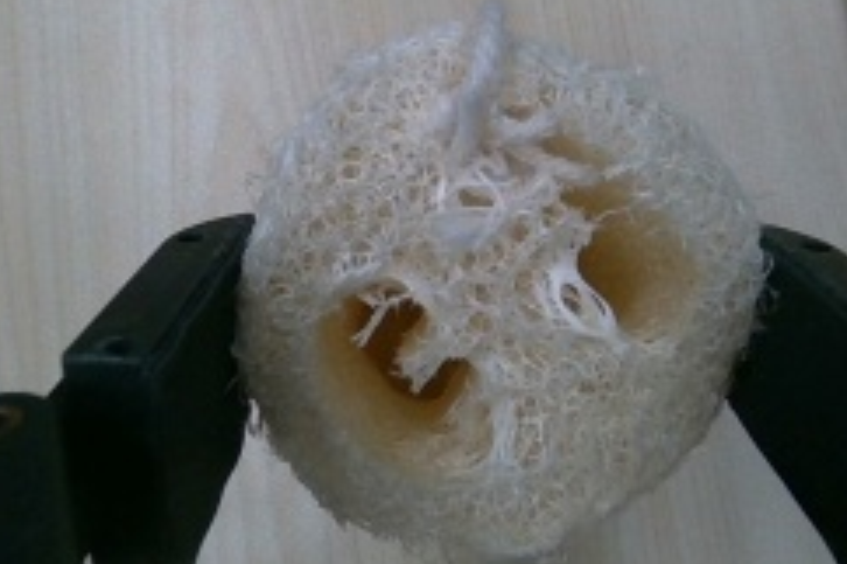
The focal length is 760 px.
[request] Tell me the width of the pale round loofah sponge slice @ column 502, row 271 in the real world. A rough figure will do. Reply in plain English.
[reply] For the pale round loofah sponge slice @ column 502, row 271, the width is 5cm.
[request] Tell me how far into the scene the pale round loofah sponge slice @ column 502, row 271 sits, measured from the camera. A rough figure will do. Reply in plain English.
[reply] The distance between the lens and the pale round loofah sponge slice @ column 502, row 271 is 7cm.
